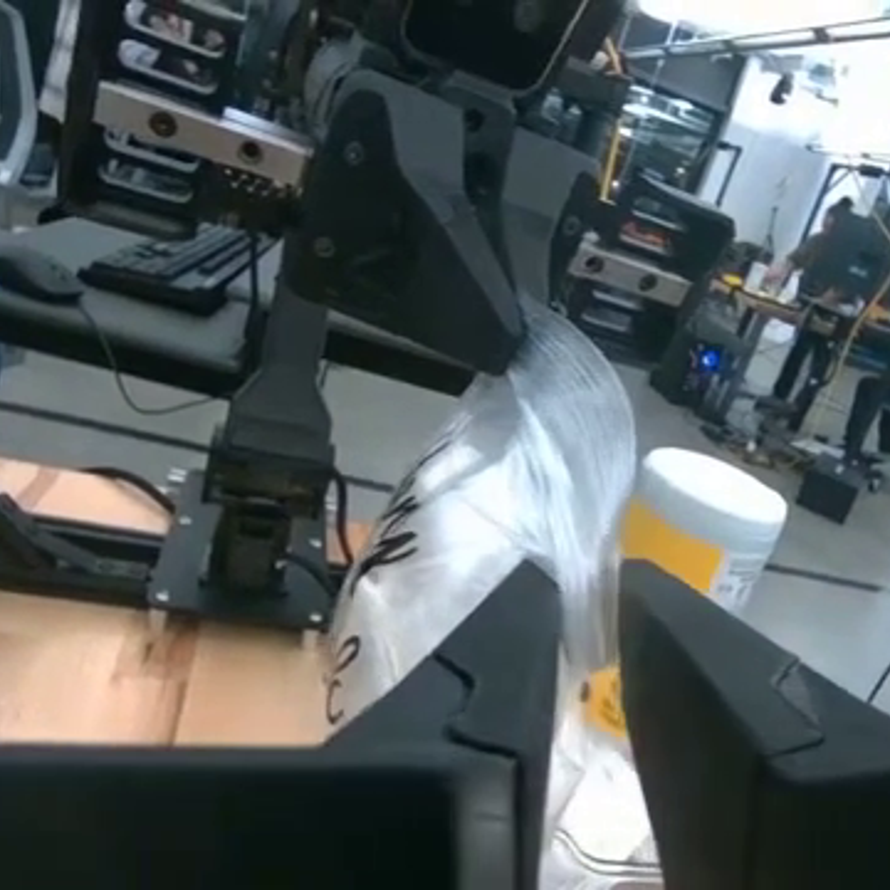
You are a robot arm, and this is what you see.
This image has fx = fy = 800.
How far must I translate sideways so my jaws align with the white plastic packet (centimetres)? Positive means right.
-1.3

With 75 cm more along my pointing direction, would I still be short of the white lid? Yes or no?
No

Distance of the white plastic packet from the lens (centimetres)?
13.5

How far to the left or right of where the gripper is pointing is the white lid (centimetres)? Use signs: + is right.
+11.3

